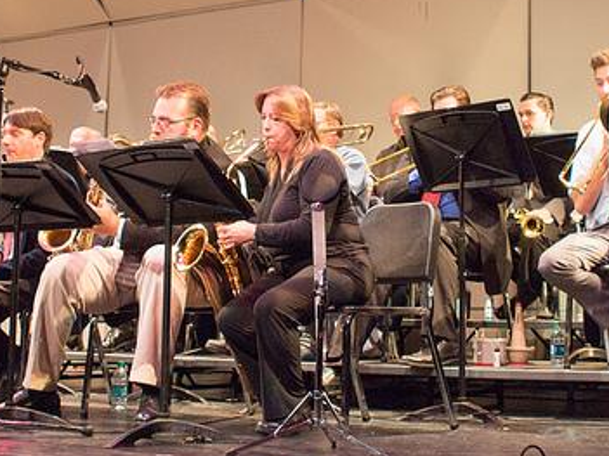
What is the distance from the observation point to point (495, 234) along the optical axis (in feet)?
21.4

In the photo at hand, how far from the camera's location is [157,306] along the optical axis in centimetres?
515

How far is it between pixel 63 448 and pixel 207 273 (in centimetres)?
126

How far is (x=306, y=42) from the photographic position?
895 cm

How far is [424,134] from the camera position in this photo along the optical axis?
5.36m

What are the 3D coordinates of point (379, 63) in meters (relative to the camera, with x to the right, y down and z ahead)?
(0.54, -1.18, 8.61)

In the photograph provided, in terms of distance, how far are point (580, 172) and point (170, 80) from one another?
4304 millimetres

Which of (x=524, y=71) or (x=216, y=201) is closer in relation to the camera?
(x=216, y=201)

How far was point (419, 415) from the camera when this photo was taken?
18.0ft

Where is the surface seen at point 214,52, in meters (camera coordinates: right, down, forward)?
(-0.70, -1.36, 9.33)

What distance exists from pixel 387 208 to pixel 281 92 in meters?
0.96

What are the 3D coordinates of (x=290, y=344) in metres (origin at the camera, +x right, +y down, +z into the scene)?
(-0.05, 0.46, 4.88)

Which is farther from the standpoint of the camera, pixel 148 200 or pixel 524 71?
pixel 524 71

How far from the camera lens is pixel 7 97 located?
10.1 m

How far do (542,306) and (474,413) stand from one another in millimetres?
2305

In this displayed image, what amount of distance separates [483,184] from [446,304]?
1.38 meters

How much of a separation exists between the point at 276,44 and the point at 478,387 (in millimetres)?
3376

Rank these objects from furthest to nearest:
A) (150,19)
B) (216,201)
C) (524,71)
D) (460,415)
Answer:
(150,19) → (524,71) → (460,415) → (216,201)

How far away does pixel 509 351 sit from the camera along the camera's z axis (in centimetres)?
653

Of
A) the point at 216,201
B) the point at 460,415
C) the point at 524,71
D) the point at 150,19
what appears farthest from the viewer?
the point at 150,19

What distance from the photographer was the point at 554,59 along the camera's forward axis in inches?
309

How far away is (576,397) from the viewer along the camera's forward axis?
21.6 feet

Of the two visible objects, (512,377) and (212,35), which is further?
(212,35)
